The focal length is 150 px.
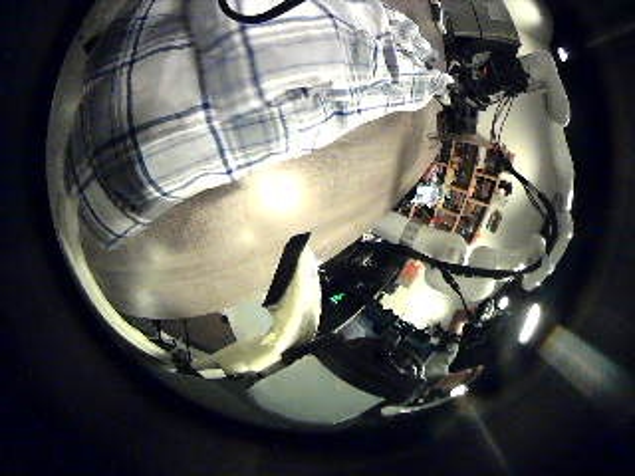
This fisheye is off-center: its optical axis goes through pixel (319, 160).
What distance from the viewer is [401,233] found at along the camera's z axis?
379mm

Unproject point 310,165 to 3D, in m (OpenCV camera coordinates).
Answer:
(-0.010, 0.005, 0.152)

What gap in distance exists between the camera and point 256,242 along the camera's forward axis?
132 mm

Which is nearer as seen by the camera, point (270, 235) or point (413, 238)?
point (270, 235)

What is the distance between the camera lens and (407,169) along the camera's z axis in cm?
36.1

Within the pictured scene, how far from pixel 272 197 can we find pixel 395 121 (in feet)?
0.803

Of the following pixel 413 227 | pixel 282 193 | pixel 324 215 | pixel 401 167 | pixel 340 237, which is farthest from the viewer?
pixel 413 227

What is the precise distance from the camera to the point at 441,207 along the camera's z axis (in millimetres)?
1803

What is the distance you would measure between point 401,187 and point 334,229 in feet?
0.819

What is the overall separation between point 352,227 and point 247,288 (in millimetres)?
184

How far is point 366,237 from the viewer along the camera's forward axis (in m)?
0.464

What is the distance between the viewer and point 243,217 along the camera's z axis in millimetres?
117

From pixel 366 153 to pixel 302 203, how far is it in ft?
0.378

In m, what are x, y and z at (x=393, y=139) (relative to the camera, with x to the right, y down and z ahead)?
(0.139, -0.039, 0.264)

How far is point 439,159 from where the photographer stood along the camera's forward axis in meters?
1.818

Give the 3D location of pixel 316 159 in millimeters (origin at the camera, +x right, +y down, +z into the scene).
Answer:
(-4, -1, 155)

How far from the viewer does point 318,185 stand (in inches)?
6.54

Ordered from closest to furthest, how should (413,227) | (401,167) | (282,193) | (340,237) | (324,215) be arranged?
(282,193) < (324,215) < (340,237) < (401,167) < (413,227)

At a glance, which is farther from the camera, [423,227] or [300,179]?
[423,227]

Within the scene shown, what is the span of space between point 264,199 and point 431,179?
189.7cm

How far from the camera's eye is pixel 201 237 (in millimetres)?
95

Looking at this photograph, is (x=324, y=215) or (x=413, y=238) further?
(x=413, y=238)

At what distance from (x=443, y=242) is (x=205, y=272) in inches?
19.51
